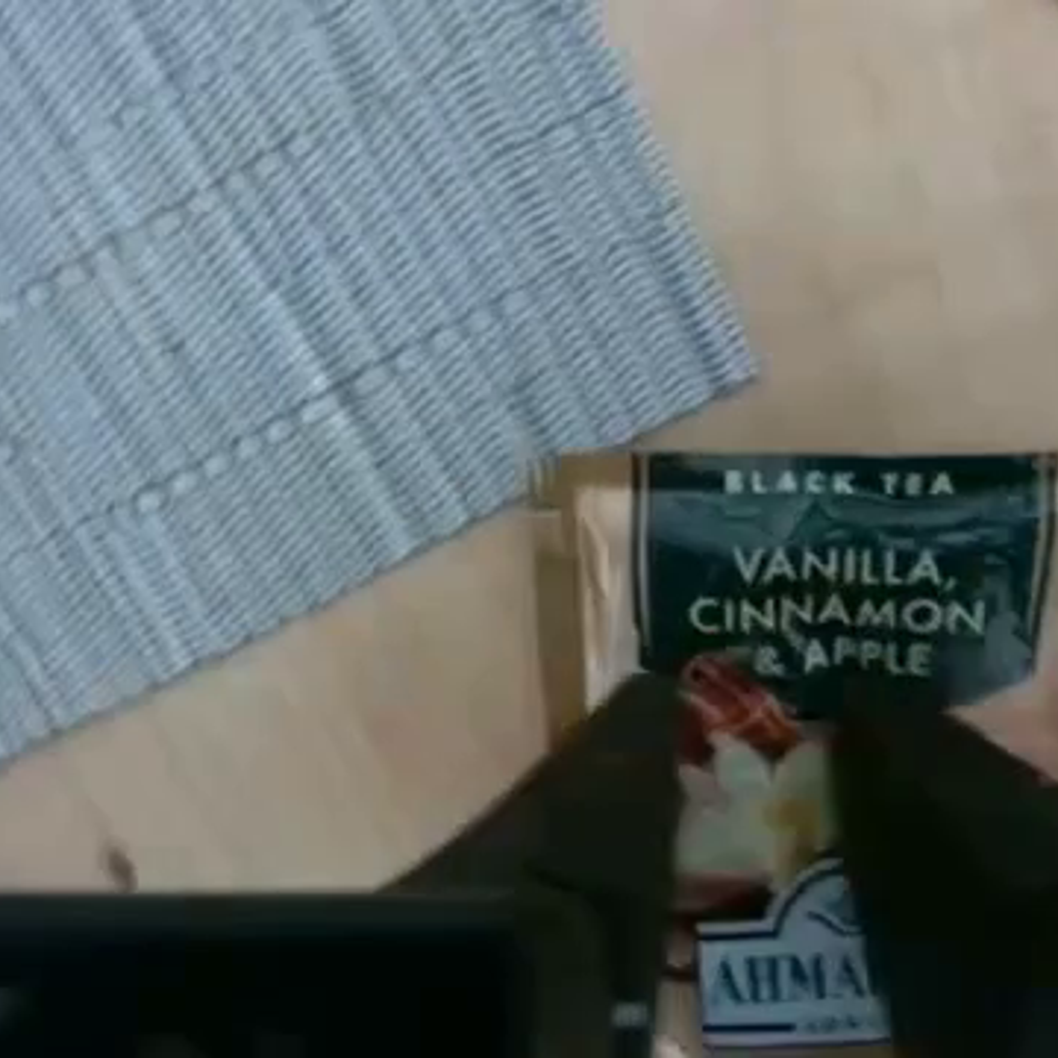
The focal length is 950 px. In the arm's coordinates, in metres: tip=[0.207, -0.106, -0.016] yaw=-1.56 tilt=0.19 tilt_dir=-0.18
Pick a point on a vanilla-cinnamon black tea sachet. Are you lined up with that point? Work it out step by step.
Vanilla-cinnamon black tea sachet: at (871, 662)
Where the gripper would land: (750, 697)
Offset right in the picture ≈ 0.008 m
Offset up in the picture ≈ 0.011 m
Picture right, in the arm's axes = (cos(yaw), sin(yaw)) = (cos(-1.56), sin(-1.56)) = (0.011, -1.000)
Picture up, in the arm's axes = (-sin(yaw), cos(yaw)) = (1.000, 0.011)
Move = offset right × picture right + offset up × picture up = 0.008 × (0.011, -1.000) + 0.011 × (1.000, 0.011) = (0.011, -0.008) m
Target = tip + move = (0.207, -0.106) + (0.011, -0.008) = (0.218, -0.114) m
Length of the move = √(0.011² + (-0.008)²) = 0.014 m
Lined up (within 0.02 m)? 0.014 < 0.02, so yes
